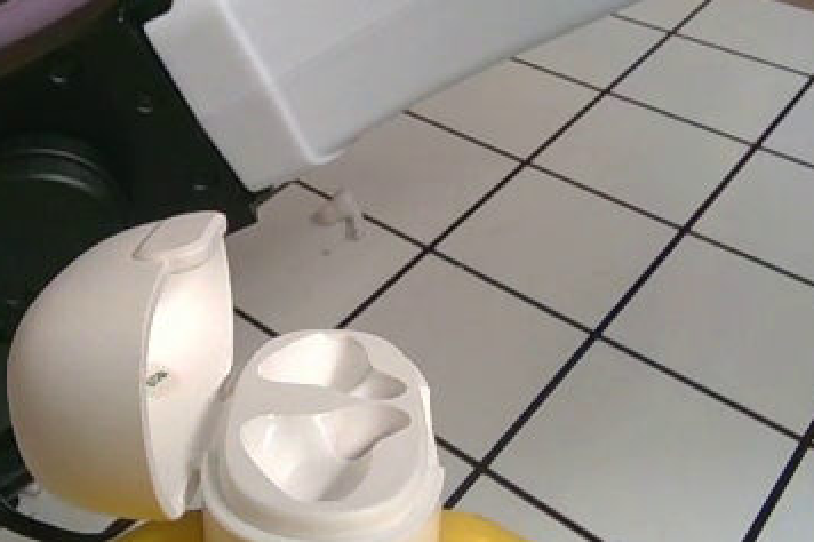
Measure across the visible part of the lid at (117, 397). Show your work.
Real size ≈ 2.6 cm
Endpoints: (112, 515), (126, 232)
Size in pixels = sqrt((126 - 112)^2 + (515 - 232)^2) = 283 px
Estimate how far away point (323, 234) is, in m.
0.51
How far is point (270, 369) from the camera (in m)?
0.10
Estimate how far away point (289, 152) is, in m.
0.19
